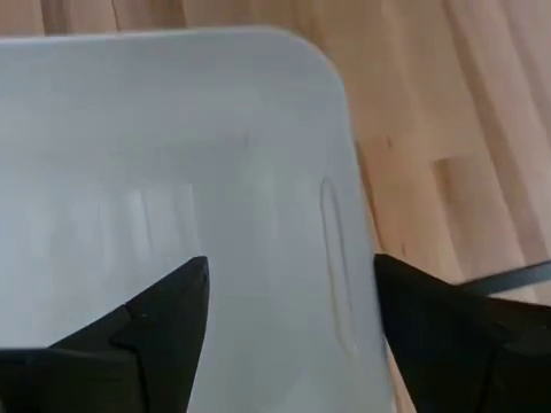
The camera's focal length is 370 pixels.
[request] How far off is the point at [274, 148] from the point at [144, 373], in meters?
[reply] 0.183
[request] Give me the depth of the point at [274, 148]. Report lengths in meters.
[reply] 0.229
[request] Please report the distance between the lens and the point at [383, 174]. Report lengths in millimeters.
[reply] 243
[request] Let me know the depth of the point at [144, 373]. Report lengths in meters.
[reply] 0.059
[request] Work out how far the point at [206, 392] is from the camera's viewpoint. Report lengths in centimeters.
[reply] 20.4
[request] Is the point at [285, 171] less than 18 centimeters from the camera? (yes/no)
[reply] no
